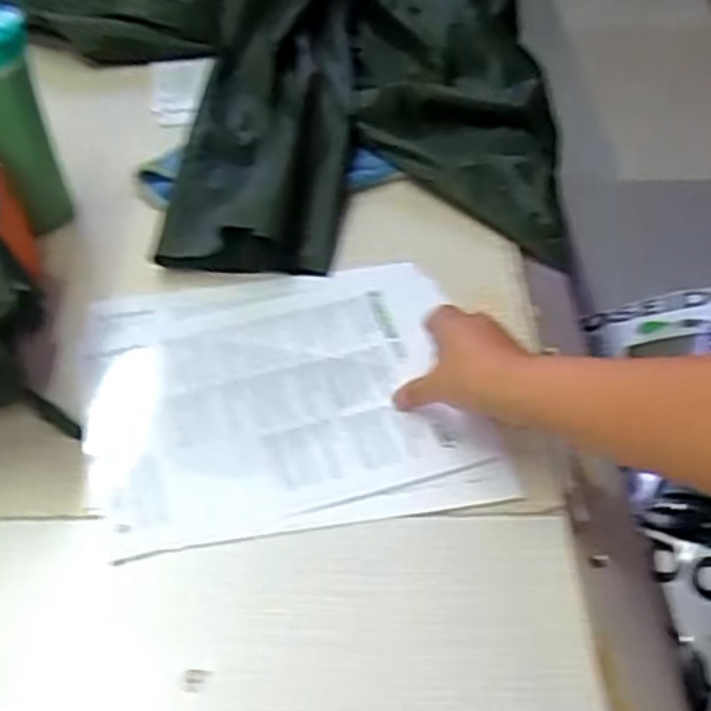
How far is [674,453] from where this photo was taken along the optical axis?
1.479 feet

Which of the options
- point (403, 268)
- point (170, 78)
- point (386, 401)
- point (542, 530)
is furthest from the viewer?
point (170, 78)

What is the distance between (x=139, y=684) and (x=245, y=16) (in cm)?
76.5

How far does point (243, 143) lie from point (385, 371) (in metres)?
0.32

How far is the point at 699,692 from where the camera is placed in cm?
74.6

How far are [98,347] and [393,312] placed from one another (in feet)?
0.82

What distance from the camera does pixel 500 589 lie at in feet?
1.73

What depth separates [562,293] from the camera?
2.411ft

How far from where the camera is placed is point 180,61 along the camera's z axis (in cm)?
97.5

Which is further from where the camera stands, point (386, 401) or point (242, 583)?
point (386, 401)

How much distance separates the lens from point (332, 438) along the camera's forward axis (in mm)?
595

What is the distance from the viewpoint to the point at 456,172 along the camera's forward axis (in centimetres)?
82.4

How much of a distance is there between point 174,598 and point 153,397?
0.17 m

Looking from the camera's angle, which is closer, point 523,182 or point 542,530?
point 542,530

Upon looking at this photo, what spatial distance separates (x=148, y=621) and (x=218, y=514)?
0.09 m

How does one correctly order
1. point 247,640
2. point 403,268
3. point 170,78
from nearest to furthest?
point 247,640, point 403,268, point 170,78

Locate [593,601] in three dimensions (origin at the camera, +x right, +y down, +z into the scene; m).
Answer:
(0.156, 0.162, 0.527)

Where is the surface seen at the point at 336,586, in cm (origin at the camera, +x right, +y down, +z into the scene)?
(-1.3, 15.3, 51.9)

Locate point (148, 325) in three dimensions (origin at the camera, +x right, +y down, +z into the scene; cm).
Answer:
(-17.4, -2.5, 66.1)

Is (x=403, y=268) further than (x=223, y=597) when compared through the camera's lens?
Yes

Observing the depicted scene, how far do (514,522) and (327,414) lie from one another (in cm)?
15.9

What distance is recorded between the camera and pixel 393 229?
0.77 meters

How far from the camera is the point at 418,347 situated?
66.0cm
